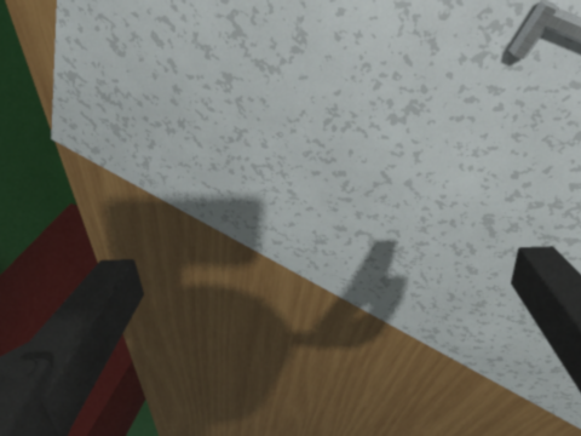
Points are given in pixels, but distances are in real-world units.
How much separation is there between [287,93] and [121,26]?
0.081m

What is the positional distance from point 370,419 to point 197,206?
0.287 meters

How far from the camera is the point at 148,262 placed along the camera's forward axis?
0.342 meters

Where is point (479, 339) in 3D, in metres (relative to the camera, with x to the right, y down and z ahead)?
(0.127, 0.081, 0.286)

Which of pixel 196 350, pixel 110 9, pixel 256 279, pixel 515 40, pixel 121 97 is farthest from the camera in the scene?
pixel 196 350

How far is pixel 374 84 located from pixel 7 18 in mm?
1224

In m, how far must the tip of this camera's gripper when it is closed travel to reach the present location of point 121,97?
0.170

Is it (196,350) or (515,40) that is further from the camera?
(196,350)

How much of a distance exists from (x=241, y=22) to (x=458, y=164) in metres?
0.115

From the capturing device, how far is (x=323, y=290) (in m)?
0.300

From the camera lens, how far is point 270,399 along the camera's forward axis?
0.462 meters

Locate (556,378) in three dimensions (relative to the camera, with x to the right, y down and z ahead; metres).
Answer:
(0.183, 0.110, 0.290)

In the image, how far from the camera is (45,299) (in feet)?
4.261

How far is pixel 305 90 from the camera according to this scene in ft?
0.649

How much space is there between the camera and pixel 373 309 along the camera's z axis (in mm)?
298

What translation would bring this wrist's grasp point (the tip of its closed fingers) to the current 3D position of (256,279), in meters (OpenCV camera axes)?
(-0.034, 0.029, 0.195)

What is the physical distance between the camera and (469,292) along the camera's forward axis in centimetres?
25.7

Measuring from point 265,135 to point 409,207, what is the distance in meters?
0.083

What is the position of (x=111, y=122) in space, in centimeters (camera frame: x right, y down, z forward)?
(-9.8, -5.3, 25.0)

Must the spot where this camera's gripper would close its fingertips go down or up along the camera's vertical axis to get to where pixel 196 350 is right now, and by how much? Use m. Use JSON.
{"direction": "down", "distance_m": 0.113}

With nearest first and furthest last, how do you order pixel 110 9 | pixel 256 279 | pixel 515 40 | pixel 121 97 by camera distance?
pixel 515 40 < pixel 110 9 < pixel 121 97 < pixel 256 279

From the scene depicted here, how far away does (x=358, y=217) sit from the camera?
24.2 centimetres

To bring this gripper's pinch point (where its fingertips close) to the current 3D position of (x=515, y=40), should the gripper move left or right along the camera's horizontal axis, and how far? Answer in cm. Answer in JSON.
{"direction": "right", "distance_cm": 7.1}

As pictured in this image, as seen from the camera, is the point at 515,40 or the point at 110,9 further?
the point at 110,9

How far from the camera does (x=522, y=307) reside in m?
0.252

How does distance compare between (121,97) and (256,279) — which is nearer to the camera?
(121,97)

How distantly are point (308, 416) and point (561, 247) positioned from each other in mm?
339
